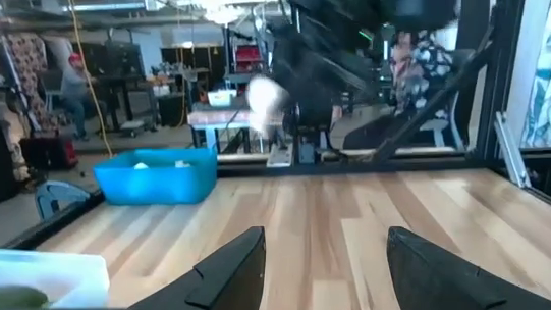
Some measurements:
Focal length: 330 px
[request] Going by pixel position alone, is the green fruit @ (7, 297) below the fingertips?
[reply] yes
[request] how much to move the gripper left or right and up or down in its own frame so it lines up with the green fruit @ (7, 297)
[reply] 0.241m left / 0.114m down
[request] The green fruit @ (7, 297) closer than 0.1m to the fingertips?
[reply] no
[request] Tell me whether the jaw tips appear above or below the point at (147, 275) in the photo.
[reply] above
